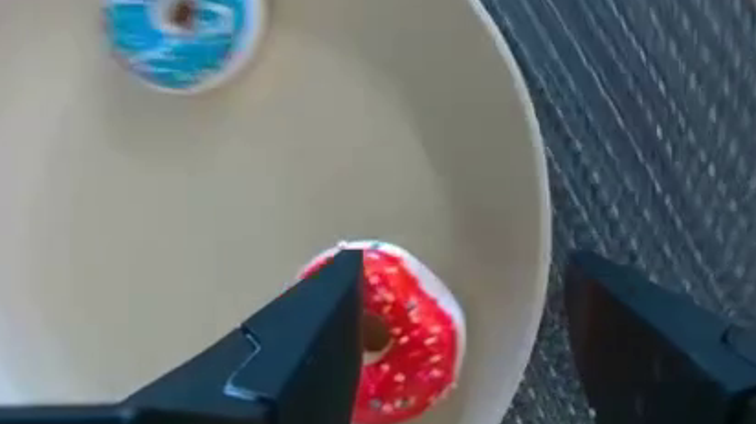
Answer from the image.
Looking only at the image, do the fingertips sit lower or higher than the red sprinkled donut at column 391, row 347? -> higher
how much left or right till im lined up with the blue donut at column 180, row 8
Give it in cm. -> left 8.1
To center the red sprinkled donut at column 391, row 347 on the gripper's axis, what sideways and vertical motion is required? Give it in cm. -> left 1.8 / down 3.5
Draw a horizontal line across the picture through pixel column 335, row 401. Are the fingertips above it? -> yes
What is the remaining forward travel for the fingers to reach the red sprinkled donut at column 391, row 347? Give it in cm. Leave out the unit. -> 3.0
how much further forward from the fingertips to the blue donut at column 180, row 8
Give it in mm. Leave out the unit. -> 87
